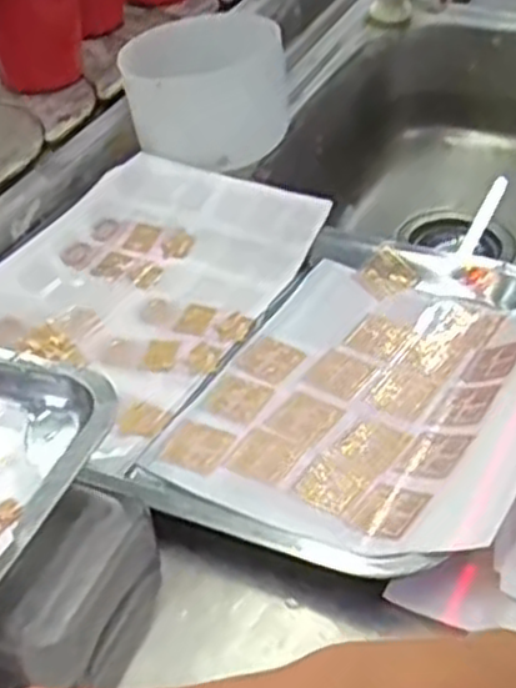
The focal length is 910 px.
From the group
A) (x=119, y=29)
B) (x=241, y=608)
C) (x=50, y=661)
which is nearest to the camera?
(x=50, y=661)

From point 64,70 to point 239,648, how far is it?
1.889ft

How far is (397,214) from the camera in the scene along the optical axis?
3.185 feet

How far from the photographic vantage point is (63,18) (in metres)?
0.79

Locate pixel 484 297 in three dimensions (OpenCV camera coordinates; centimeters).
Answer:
(14.6, -2.9, 59.5)

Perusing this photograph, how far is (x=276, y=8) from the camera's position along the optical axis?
3.064 feet

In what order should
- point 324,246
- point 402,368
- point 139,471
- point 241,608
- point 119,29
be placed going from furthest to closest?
point 119,29 → point 324,246 → point 402,368 → point 139,471 → point 241,608

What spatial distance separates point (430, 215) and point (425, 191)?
0.07 metres

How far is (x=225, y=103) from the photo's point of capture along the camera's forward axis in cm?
68.1

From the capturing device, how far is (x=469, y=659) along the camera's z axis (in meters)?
0.23

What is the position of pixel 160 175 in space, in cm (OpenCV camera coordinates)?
(-7.2, -12.3, 68.4)

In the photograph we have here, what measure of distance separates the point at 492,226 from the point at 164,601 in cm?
56.1

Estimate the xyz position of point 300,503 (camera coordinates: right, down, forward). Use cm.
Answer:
(2.2, 8.2, 46.3)

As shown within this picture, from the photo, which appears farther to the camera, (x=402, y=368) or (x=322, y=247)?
(x=322, y=247)

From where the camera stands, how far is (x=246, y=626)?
0.41 meters

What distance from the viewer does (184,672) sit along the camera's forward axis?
0.40 m

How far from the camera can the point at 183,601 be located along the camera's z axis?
1.414ft

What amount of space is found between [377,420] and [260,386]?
0.07 m

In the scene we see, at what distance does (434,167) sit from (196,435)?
1.751 feet

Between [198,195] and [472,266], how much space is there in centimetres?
20.6

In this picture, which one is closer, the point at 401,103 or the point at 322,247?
the point at 322,247

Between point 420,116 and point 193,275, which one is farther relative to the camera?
point 420,116

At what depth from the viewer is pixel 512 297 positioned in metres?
0.58
